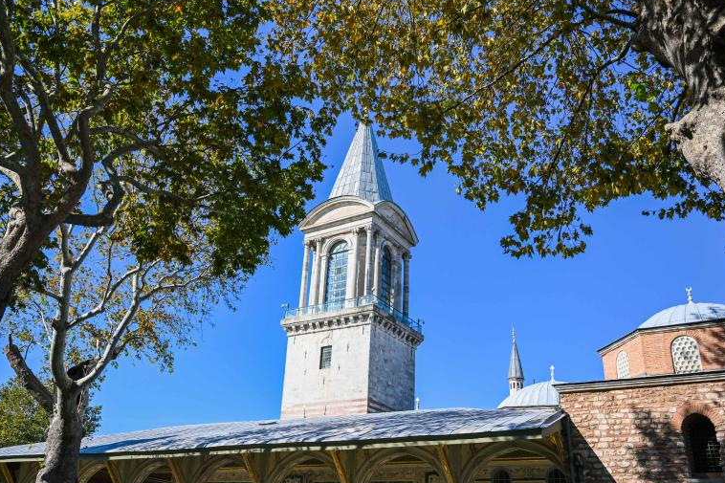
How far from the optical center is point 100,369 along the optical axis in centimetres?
1271

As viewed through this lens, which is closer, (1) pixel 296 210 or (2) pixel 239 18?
(2) pixel 239 18

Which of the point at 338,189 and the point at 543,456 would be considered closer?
the point at 543,456

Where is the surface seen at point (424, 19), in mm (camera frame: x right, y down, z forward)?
(1087, -3946, 10519)

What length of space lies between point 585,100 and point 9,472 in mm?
22155

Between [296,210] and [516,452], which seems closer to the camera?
[296,210]

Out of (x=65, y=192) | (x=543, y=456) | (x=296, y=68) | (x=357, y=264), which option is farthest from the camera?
(x=357, y=264)

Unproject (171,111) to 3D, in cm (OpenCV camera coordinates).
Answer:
(-337, -229, 1026)

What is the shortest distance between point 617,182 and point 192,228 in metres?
7.65

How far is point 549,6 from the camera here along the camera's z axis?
921cm

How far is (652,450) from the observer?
11.9 metres

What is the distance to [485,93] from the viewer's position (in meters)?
11.0

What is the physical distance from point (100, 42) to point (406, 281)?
2536 centimetres

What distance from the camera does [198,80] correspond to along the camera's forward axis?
9.46m

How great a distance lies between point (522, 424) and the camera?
11911 millimetres

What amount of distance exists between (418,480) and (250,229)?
994 cm

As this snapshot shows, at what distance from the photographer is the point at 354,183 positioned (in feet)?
108

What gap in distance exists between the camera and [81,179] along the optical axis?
8372mm

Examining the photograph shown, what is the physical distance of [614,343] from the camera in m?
25.1

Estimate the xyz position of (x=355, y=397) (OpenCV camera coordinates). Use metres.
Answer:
(-0.35, 7.09, 27.04)

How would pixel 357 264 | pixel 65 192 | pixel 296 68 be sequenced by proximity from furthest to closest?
pixel 357 264, pixel 296 68, pixel 65 192

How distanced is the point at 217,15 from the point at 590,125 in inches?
274

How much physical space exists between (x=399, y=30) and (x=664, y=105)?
4705 mm
